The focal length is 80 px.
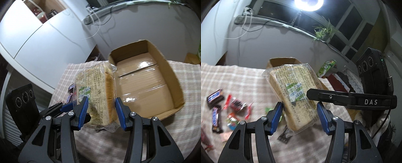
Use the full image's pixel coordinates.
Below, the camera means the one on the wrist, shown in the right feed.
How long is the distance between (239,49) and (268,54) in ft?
0.94

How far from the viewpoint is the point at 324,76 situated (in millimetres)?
960

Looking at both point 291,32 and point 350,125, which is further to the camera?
point 291,32

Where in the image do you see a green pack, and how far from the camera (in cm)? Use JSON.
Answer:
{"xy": [326, 68], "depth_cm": 91.3}

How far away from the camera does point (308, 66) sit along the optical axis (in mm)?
161

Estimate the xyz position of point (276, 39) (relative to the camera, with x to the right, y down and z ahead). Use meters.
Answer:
(-0.195, -0.373, 0.557)

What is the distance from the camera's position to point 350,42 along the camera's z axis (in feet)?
5.24

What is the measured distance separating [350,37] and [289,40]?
1.91 meters

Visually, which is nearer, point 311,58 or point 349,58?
point 311,58

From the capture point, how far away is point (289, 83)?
0.417ft

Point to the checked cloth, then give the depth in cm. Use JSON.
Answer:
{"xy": [238, 77], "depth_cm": 21.8}

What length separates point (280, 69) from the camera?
131mm

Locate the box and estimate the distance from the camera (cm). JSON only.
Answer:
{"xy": [282, 61], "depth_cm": 34.0}

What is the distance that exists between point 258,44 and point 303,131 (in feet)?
2.24

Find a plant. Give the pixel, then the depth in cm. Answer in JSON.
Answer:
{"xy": [323, 31], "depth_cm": 57.9}

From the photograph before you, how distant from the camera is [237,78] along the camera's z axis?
8.33 inches

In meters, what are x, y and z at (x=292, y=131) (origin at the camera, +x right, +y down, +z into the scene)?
(-0.013, 0.083, 0.115)

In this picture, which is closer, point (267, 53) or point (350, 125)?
point (350, 125)

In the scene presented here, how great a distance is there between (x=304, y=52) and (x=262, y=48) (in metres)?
0.42

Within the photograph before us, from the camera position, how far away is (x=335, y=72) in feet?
3.17

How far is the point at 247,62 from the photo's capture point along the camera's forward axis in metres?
0.60
